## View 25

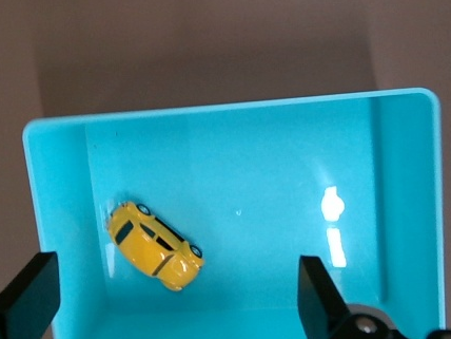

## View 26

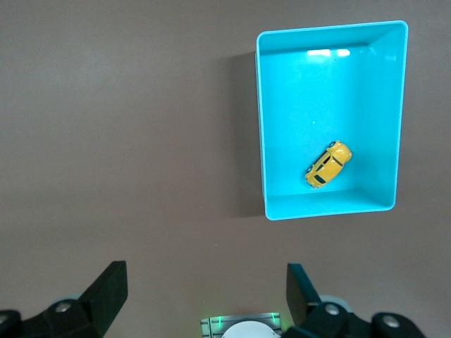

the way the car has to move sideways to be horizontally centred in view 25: right.
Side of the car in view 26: right.
